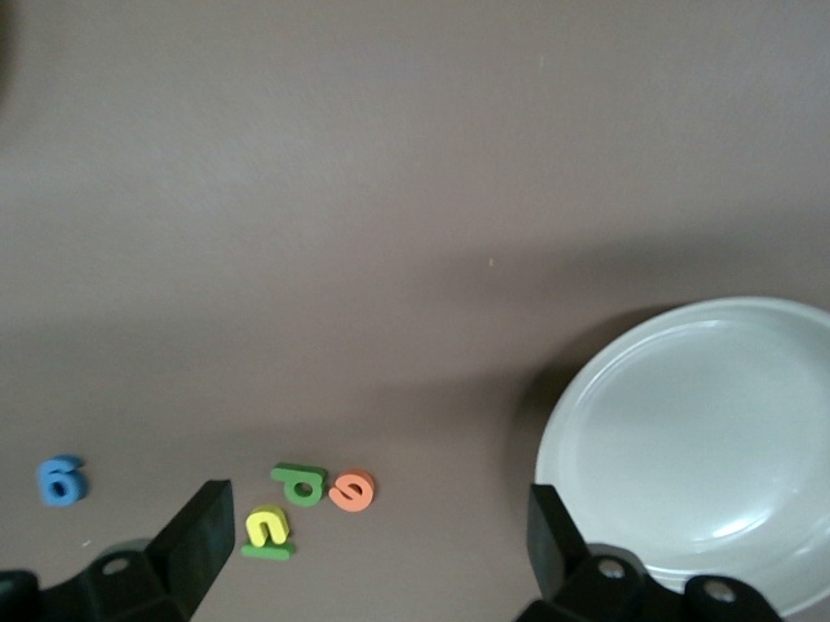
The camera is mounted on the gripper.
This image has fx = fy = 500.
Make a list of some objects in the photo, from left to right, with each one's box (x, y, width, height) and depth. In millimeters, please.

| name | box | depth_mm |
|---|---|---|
| orange letter toy | [328, 469, 47, 43] | 311 |
| white plate | [536, 298, 294, 318] | 290 |

